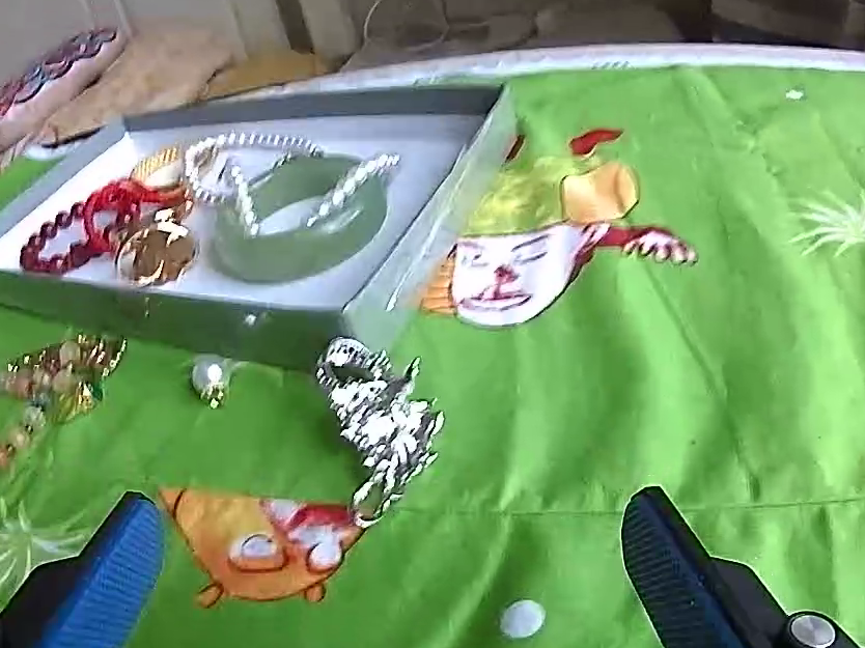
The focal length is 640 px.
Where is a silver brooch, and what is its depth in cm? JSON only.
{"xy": [392, 430], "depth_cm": 18.1}
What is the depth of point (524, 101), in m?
0.347
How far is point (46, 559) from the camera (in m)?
0.181
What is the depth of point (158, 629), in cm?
15.6
